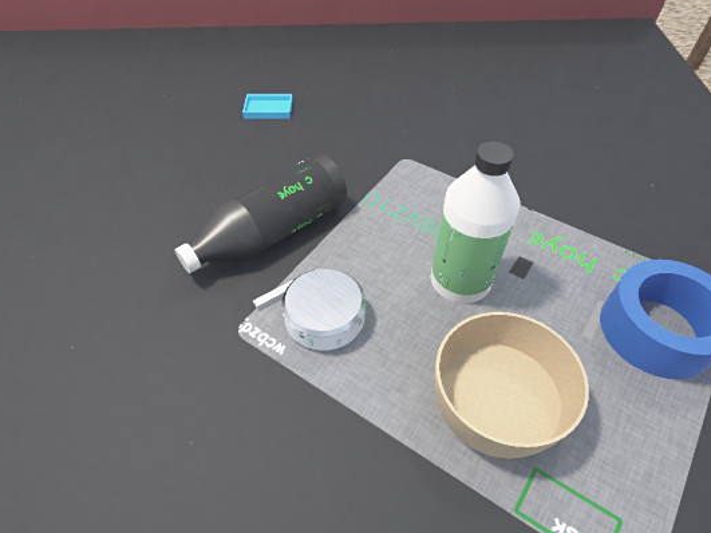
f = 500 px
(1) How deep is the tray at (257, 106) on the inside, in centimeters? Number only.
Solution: 0.8
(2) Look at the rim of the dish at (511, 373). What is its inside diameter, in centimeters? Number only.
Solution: 12.4
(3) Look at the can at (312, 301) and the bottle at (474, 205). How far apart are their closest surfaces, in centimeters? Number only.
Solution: 8.3
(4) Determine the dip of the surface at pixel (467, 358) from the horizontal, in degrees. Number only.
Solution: 1
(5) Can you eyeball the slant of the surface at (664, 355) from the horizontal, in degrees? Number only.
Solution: 90
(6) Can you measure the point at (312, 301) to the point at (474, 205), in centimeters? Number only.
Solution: 18.1
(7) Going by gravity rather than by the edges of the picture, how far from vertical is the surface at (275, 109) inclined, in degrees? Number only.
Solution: 83
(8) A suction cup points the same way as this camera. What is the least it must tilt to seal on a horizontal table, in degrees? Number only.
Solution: 40
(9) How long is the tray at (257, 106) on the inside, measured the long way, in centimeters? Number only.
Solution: 6.5
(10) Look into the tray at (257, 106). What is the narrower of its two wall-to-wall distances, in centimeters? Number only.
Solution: 4.2
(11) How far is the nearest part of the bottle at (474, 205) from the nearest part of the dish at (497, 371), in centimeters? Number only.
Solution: 4.6
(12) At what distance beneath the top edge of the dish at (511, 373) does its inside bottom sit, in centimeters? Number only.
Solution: 4.4
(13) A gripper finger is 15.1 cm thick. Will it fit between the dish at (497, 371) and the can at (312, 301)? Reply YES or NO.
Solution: NO
